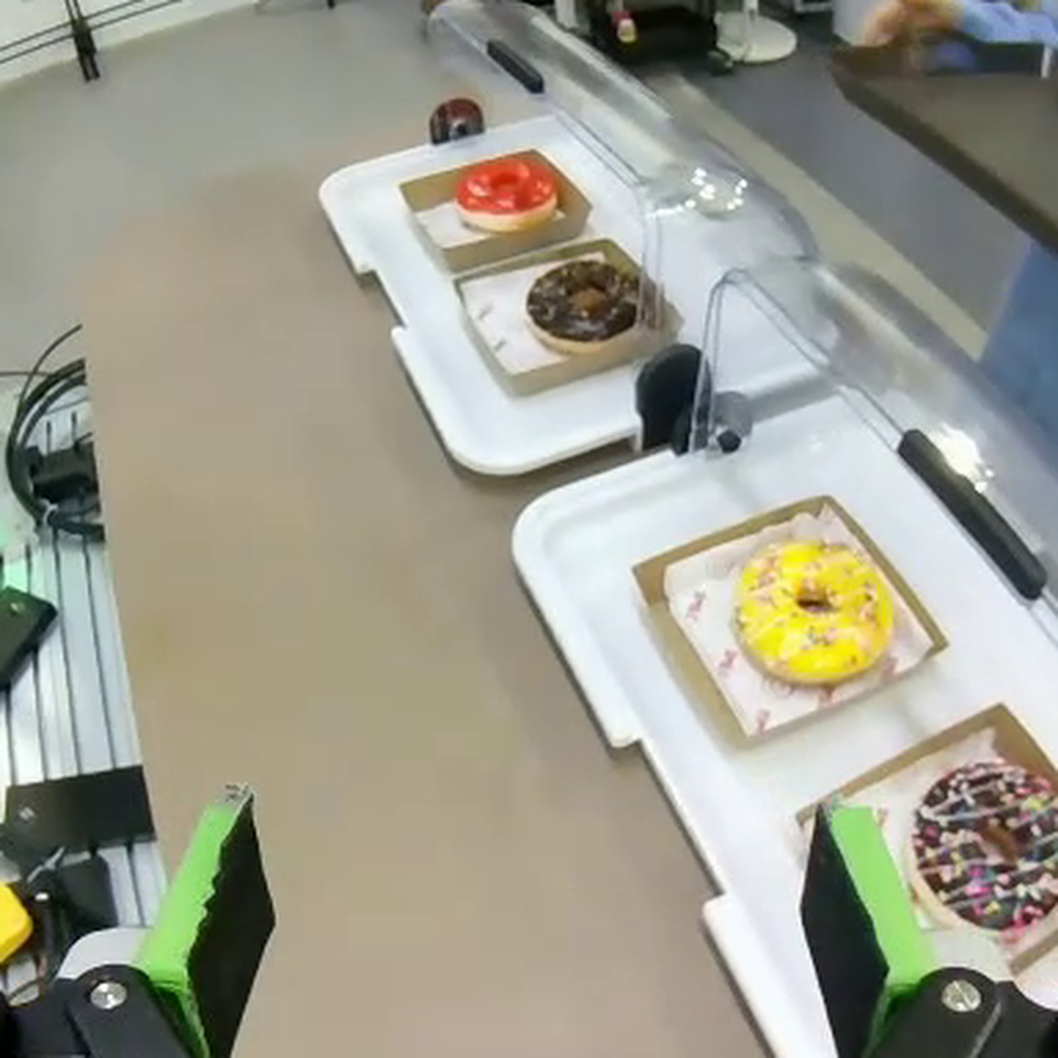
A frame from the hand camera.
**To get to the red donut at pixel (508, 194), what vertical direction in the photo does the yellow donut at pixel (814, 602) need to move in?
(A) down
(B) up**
(B)

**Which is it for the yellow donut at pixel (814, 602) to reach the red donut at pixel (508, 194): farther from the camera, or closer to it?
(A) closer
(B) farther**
(B)

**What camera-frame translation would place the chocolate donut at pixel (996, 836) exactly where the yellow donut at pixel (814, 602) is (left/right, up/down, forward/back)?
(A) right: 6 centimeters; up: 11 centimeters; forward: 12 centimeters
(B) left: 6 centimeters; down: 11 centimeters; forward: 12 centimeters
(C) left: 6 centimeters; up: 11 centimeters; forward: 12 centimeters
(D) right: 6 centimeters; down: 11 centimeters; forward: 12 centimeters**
(C)

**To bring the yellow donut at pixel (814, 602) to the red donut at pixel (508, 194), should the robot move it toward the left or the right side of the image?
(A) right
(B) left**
(B)

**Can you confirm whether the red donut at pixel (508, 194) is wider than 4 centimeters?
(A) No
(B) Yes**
(B)

